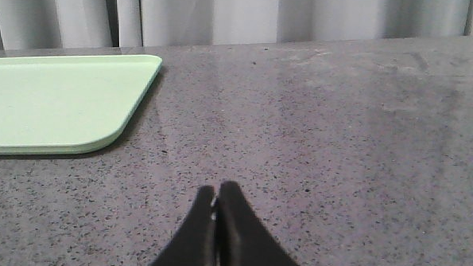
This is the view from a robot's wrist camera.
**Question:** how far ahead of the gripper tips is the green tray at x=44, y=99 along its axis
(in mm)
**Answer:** 318 millimeters

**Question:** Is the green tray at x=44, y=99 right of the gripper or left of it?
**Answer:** left

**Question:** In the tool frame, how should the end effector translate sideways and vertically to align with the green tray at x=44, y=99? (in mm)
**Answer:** 199 millimeters to the left and 78 millimeters down

